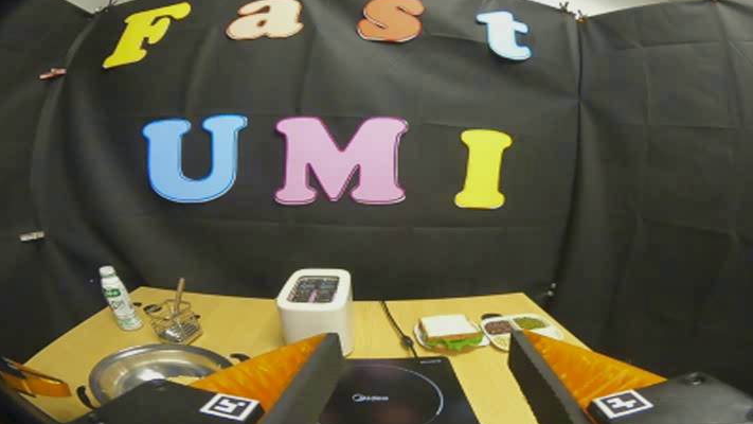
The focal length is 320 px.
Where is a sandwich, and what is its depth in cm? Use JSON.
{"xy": [448, 332], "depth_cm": 60.5}
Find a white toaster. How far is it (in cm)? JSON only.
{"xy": [317, 293], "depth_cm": 58.9}
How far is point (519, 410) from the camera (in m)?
0.396
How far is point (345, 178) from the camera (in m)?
0.795
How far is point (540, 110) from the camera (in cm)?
88.3
